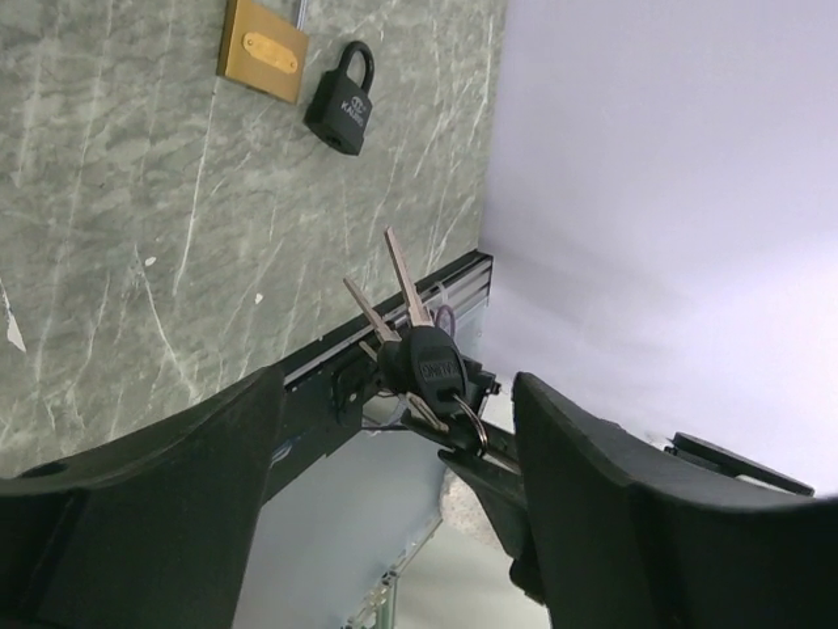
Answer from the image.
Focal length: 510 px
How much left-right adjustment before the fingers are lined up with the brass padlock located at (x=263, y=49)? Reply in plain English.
The side offset from the fingertips to the brass padlock located at (x=263, y=49) works out to 4.1 inches to the left.

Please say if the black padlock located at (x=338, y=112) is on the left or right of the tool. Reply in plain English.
Horizontally, the black padlock located at (x=338, y=112) is offset from the gripper to the left.

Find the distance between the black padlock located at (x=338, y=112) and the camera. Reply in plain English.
In camera coordinates, the black padlock located at (x=338, y=112) has a depth of 16.3 inches.

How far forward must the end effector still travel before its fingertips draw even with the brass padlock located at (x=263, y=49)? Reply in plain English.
The fingertips would draw even with the brass padlock located at (x=263, y=49) after a forward move of 11.1 inches.

